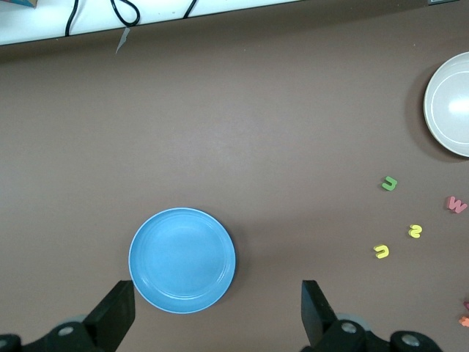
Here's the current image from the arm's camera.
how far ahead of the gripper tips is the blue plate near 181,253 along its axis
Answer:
It's 0.369 meters.
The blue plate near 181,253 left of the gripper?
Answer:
Yes.
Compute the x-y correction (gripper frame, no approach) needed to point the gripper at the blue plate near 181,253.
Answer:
Move the gripper 0.096 meters to the left and 0.112 meters down.
